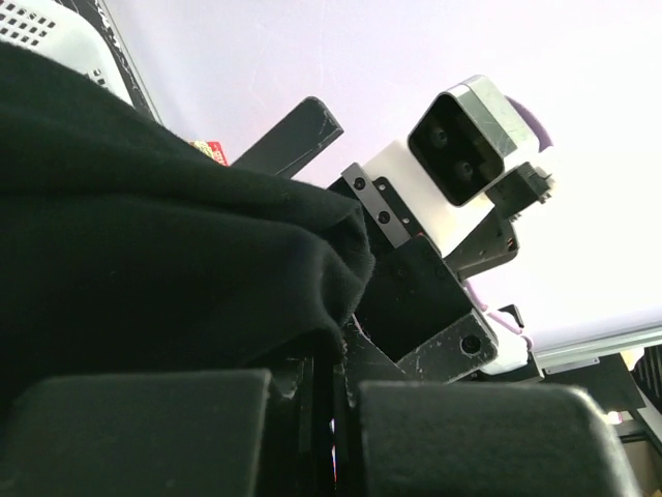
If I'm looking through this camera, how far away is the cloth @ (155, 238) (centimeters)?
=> Roughly 9.2 cm.
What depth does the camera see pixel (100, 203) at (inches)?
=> That's 3.6 in.
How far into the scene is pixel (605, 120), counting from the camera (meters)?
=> About 0.641 m from the camera.
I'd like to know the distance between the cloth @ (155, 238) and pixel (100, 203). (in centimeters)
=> roughly 1.4 cm
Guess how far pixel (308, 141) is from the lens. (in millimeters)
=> Approximately 188 mm.
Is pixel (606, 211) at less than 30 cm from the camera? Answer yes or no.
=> No.
